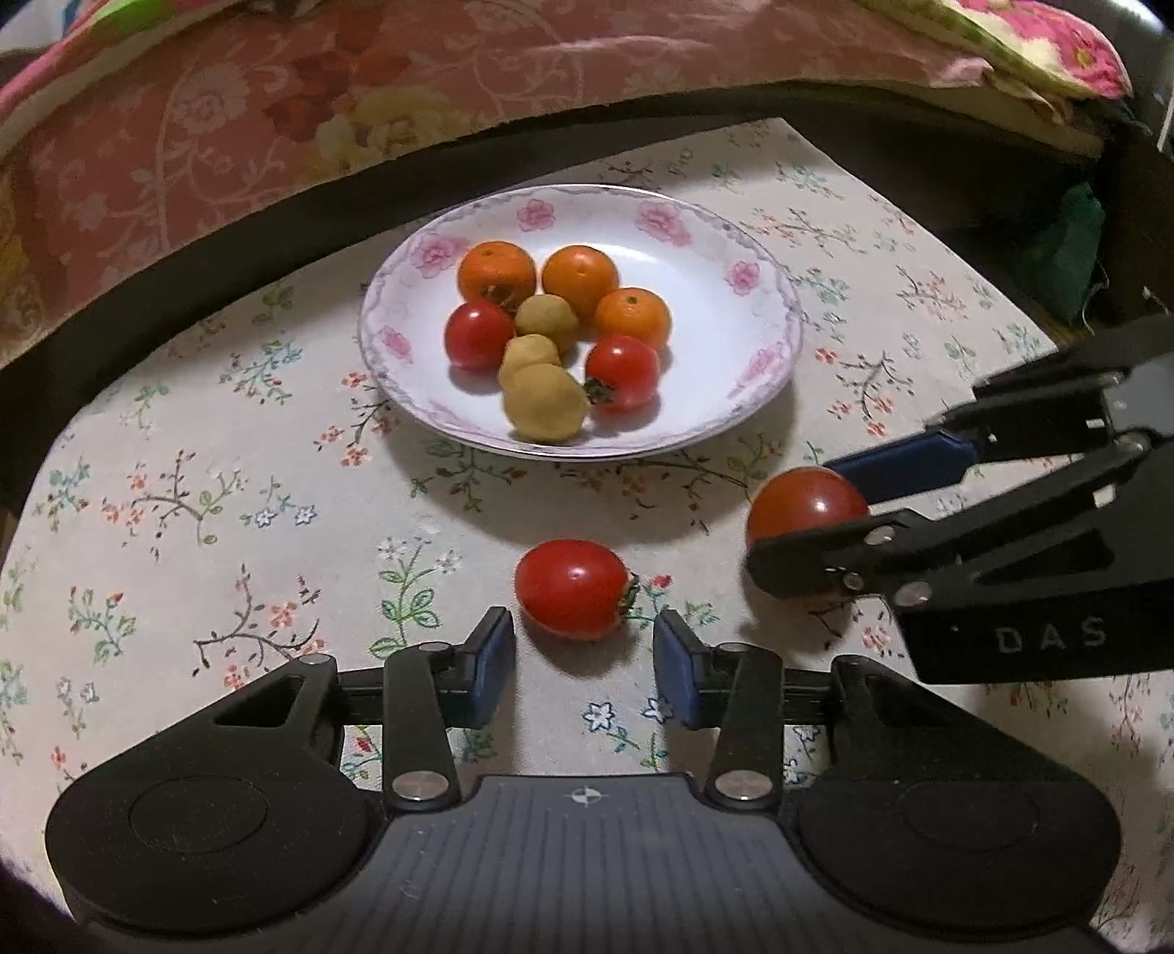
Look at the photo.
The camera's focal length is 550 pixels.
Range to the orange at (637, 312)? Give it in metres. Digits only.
0.20

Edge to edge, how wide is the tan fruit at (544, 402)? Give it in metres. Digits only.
0.03

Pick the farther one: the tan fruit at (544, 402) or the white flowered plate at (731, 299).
white flowered plate

